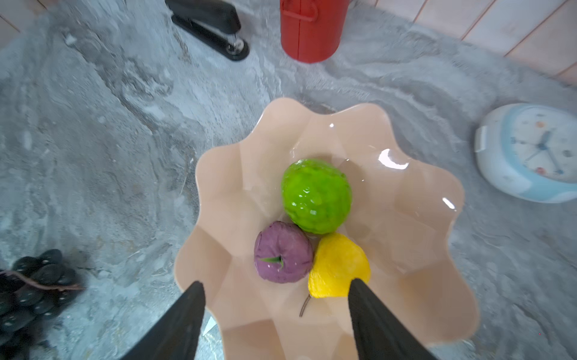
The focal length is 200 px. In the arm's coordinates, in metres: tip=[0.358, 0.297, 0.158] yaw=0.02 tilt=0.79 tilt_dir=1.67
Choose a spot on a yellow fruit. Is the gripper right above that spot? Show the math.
Yellow fruit: at (341, 261)
Where the gripper would land: (281, 270)
Error right in the picture ≈ 0.053 m
Error up in the picture ≈ 0.006 m
Picture right, in the arm's axes = (cos(yaw), sin(yaw)) = (cos(0.02), sin(0.02)) = (1.000, 0.020)
Picture up, in the arm's axes = (-sin(yaw), cos(yaw)) = (-0.020, 1.000)
Move = error right · picture right + error up · picture up = 0.053 · (1.000, 0.020) + 0.006 · (-0.020, 1.000) = (0.053, 0.007) m
Goal = tip + move = (0.358, 0.297) + (0.053, 0.007) = (0.411, 0.304) m
Length of the move = √(0.053² + 0.007²) = 0.053 m
Lined up (within 0.02 m)? 0.053 ≥ 0.02, so no
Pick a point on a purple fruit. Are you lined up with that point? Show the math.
Purple fruit: at (283, 248)
Where the gripper would land: (281, 270)
Error right in the picture ≈ 0.002 m
Error up in the picture ≈ 0.017 m
Picture right, in the arm's axes = (cos(yaw), sin(yaw)) = (cos(0.02), sin(0.02)) = (1.000, 0.020)
Picture up, in the arm's axes = (-sin(yaw), cos(yaw)) = (-0.020, 1.000)
Move = error right · picture right + error up · picture up = 0.002 · (1.000, 0.020) + 0.017 · (-0.020, 1.000) = (0.002, 0.017) m
Goal = tip + move = (0.358, 0.297) + (0.002, 0.017) = (0.360, 0.314) m
Length of the move = √(0.002² + 0.017²) = 0.017 m
Lined up (within 0.02 m)? 0.017 < 0.02, so yes
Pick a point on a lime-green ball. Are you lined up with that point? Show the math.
Lime-green ball: at (317, 195)
Where the gripper would land: (281, 270)
Error right in the picture ≈ 0.032 m
Error up in the picture ≈ 0.056 m
Picture right, in the arm's axes = (cos(yaw), sin(yaw)) = (cos(0.02), sin(0.02)) = (1.000, 0.020)
Picture up, in the arm's axes = (-sin(yaw), cos(yaw)) = (-0.020, 1.000)
Move = error right · picture right + error up · picture up = 0.032 · (1.000, 0.020) + 0.056 · (-0.020, 1.000) = (0.031, 0.057) m
Goal = tip + move = (0.358, 0.297) + (0.031, 0.057) = (0.389, 0.354) m
Length of the move = √(0.031² + 0.057²) = 0.065 m
Lined up (within 0.02 m)? 0.065 ≥ 0.02, so no
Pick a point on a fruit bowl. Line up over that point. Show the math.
Fruit bowl: at (407, 195)
Where the gripper would land: (281, 270)
Error right in the picture ≈ 0.125 m
Error up in the picture ≈ 0.063 m
Picture right, in the arm's axes = (cos(yaw), sin(yaw)) = (cos(0.02), sin(0.02)) = (1.000, 0.020)
Picture up, in the arm's axes = (-sin(yaw), cos(yaw)) = (-0.020, 1.000)
Move = error right · picture right + error up · picture up = 0.125 · (1.000, 0.020) + 0.063 · (-0.020, 1.000) = (0.124, 0.066) m
Goal = tip + move = (0.358, 0.297) + (0.124, 0.066) = (0.482, 0.363) m
Length of the move = √(0.124² + 0.066²) = 0.140 m
Already lined up (within 0.02 m)? 0.140 ≥ 0.02, so no
